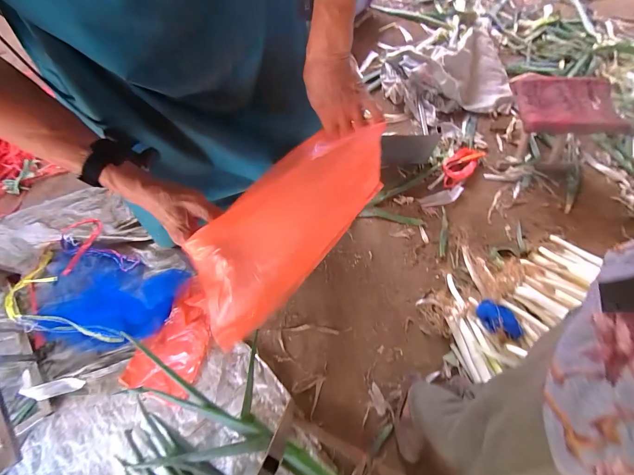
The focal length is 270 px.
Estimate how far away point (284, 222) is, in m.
0.351
